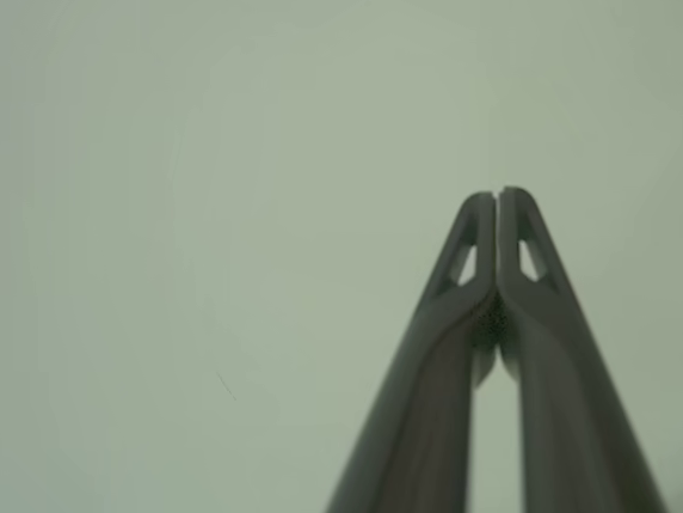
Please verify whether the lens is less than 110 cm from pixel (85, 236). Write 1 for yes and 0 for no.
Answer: 1
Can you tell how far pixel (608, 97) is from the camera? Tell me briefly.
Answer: Roughly 52.3 cm.
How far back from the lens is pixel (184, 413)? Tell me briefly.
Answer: Around 82.3 cm.
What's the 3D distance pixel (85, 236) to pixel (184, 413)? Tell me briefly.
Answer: 28.6 cm
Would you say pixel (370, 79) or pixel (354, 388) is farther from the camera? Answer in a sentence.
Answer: Pixel (354, 388) is further away.
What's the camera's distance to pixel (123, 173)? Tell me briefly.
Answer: Roughly 59.8 cm.
